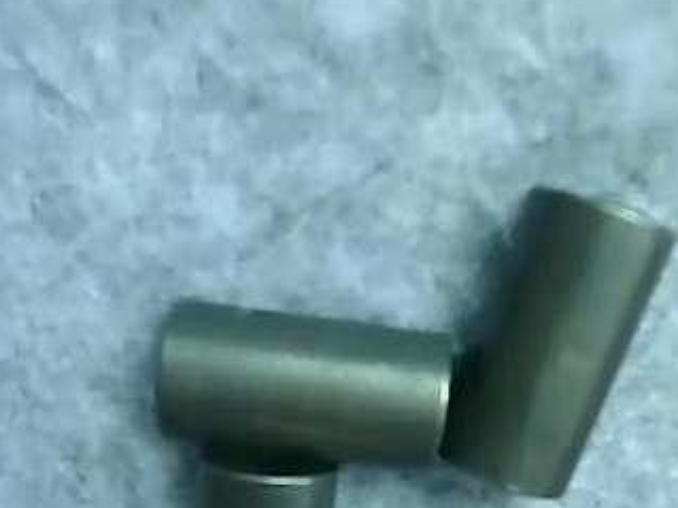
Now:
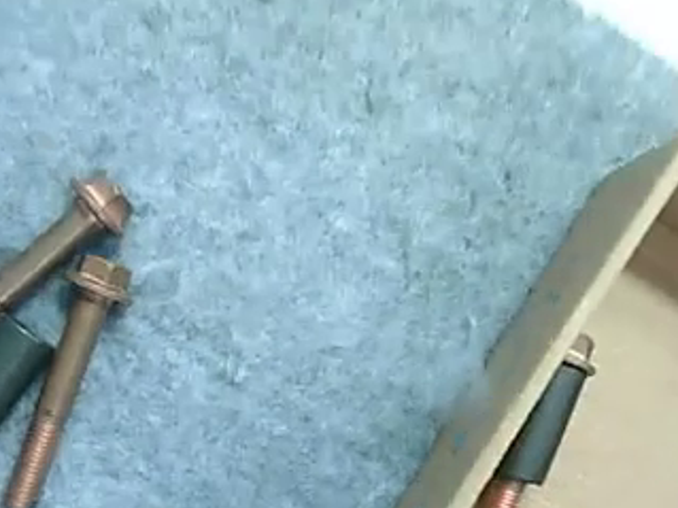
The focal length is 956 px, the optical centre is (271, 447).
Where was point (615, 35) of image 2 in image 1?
out of view
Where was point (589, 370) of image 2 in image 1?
out of view
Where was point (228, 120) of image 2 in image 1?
out of view
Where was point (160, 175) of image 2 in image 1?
out of view
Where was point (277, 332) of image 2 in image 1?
out of view
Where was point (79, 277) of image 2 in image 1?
out of view
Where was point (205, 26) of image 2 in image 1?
out of view
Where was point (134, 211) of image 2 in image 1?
out of view
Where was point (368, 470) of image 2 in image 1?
out of view
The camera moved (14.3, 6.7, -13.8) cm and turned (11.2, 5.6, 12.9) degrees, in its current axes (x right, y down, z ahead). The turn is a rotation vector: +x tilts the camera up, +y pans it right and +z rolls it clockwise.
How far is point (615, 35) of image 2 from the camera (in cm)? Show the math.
In image 1: out of view, so can't triangulate
Estimated depth ~ 27.9 cm
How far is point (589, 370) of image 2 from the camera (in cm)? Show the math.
In image 1: out of view, so can't triangulate
Estimated depth ~ 26.5 cm
